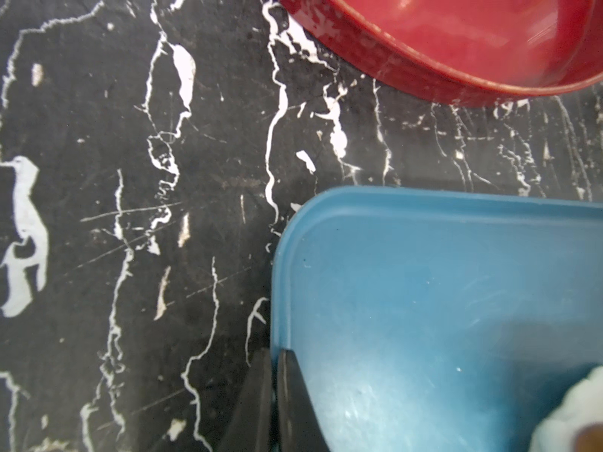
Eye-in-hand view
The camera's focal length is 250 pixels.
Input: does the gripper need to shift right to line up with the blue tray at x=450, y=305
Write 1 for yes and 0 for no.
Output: 1
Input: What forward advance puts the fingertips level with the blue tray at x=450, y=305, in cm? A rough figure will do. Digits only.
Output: 2
